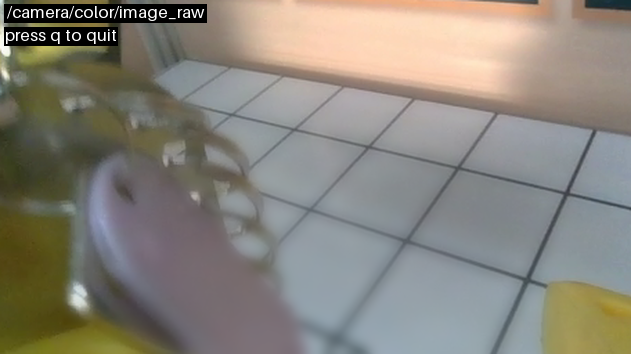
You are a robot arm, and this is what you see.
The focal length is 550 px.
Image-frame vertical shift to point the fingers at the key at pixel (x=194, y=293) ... Up
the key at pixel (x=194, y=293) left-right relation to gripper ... Left
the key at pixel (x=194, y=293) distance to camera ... 7.2 centimetres
